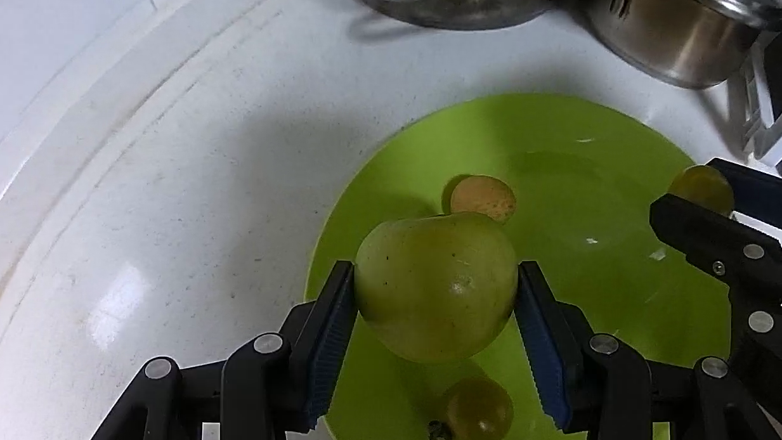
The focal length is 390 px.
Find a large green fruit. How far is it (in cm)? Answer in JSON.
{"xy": [436, 295], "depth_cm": 9.5}
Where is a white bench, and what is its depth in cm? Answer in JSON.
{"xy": [141, 222], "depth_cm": 17.6}
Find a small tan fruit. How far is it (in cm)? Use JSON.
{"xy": [483, 200], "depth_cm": 16.3}
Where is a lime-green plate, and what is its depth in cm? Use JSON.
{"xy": [598, 222], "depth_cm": 18.2}
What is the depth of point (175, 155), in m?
0.20
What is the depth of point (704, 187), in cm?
11.9
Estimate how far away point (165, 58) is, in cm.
22.7
